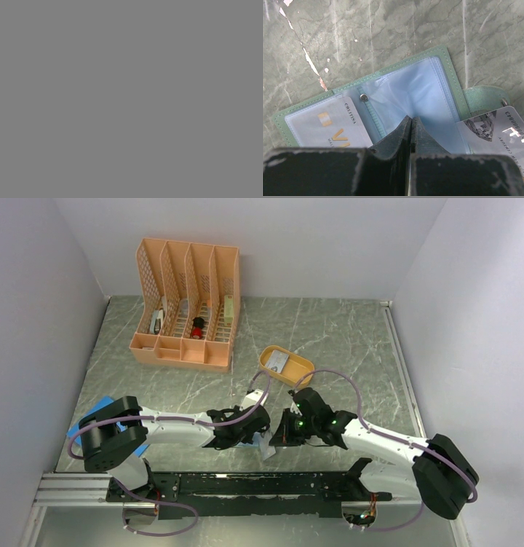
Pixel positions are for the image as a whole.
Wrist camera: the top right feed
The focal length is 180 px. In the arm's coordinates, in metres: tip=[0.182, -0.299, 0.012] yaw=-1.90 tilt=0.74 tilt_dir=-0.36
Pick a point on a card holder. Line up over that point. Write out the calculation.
Card holder: at (410, 90)
Where the gripper would land: (412, 117)
Gap right in the picture ≈ -0.001 m
Gap up in the picture ≈ 0.025 m
Picture right, in the arm's axes = (cos(yaw), sin(yaw)) = (cos(-1.90), sin(-1.90)) = (-0.323, -0.946)
Picture up, in the arm's axes = (-sin(yaw), cos(yaw)) = (0.946, -0.323)
Move = gap right · picture right + gap up · picture up = -0.001 · (-0.323, -0.946) + 0.025 · (0.946, -0.323) = (0.024, -0.007) m
Target = tip + move = (0.182, -0.299) + (0.024, -0.007) = (0.206, -0.306) m
Length of the move = √(0.024² + (-0.007)²) = 0.025 m
Already lined up (within 0.02 m)? 0.025 ≥ 0.02, so no
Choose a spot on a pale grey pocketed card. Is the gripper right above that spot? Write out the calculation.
Pale grey pocketed card: at (329, 127)
Where the gripper would land: (412, 117)
Gap right in the picture ≈ -0.074 m
Gap up in the picture ≈ -0.009 m
Picture right, in the arm's axes = (cos(yaw), sin(yaw)) = (cos(-1.90), sin(-1.90)) = (-0.323, -0.946)
Picture up, in the arm's axes = (-sin(yaw), cos(yaw)) = (0.946, -0.323)
Move = gap right · picture right + gap up · picture up = -0.074 · (-0.323, -0.946) + (-0.009) · (0.946, -0.323) = (0.015, 0.073) m
Target = tip + move = (0.182, -0.299) + (0.015, 0.073) = (0.197, -0.226) m
Length of the move = √(0.015² + 0.073²) = 0.075 m
Lined up (within 0.02 m)? 0.075 ≥ 0.02, so no
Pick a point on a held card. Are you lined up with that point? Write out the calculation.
Held card: at (500, 130)
Where the gripper would land: (412, 117)
Gap right in the picture ≈ 0.062 m
Gap up in the picture ≈ 0.001 m
Picture right, in the arm's axes = (cos(yaw), sin(yaw)) = (cos(-1.90), sin(-1.90)) = (-0.323, -0.946)
Picture up, in the arm's axes = (-sin(yaw), cos(yaw)) = (0.946, -0.323)
Move = gap right · picture right + gap up · picture up = 0.062 · (-0.323, -0.946) + 0.001 · (0.946, -0.323) = (-0.019, -0.059) m
Target = tip + move = (0.182, -0.299) + (-0.019, -0.059) = (0.163, -0.358) m
Length of the move = √((-0.019)² + (-0.059)²) = 0.062 m
Lined up (within 0.02 m)? 0.062 ≥ 0.02, so no
